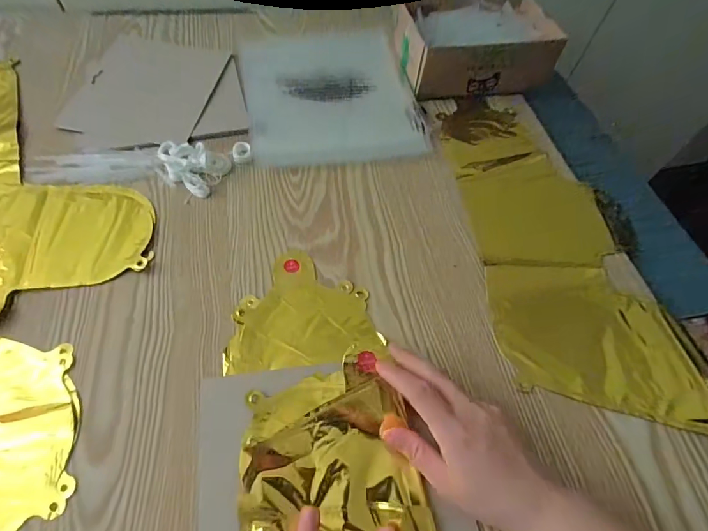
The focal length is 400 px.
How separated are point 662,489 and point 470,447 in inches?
6.65

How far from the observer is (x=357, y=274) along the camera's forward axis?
1.293ft

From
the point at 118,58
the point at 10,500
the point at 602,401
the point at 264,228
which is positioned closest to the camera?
the point at 10,500

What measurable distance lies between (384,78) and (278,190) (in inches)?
9.19

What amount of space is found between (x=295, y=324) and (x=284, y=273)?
0.057 metres

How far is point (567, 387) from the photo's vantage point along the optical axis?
0.354m

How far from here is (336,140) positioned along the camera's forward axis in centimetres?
48.7

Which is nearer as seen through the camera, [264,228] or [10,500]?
[10,500]

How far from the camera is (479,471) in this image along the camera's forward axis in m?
0.265

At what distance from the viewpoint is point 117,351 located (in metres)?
0.332

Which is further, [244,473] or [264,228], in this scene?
[264,228]

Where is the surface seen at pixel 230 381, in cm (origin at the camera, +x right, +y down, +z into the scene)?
(-10.3, 9.5, 32.4)

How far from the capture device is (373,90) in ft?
1.754

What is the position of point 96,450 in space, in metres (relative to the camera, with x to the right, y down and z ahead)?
(-0.194, 0.139, 0.288)

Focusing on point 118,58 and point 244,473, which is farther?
point 118,58

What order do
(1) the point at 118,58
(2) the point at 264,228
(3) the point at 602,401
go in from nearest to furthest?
1. (3) the point at 602,401
2. (2) the point at 264,228
3. (1) the point at 118,58

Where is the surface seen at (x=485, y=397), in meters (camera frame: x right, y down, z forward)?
(0.107, 0.109, 0.343)

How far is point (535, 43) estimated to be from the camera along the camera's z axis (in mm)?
524

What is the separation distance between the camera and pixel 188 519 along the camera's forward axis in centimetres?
27.4

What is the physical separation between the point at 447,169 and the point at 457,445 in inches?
12.34

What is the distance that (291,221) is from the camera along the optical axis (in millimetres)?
421

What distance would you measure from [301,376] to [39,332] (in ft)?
0.761
